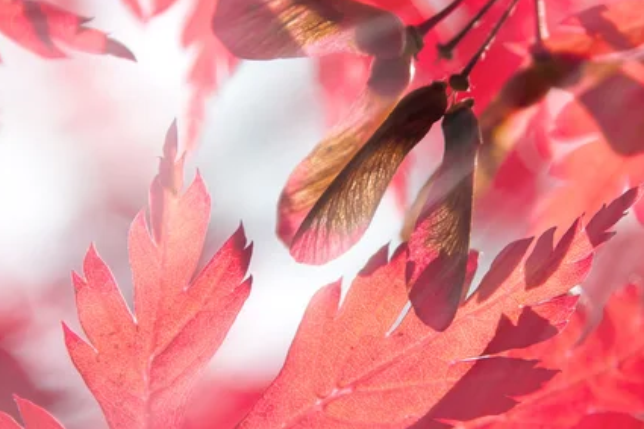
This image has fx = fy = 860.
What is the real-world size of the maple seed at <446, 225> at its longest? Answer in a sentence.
It's about 2.4 cm long.
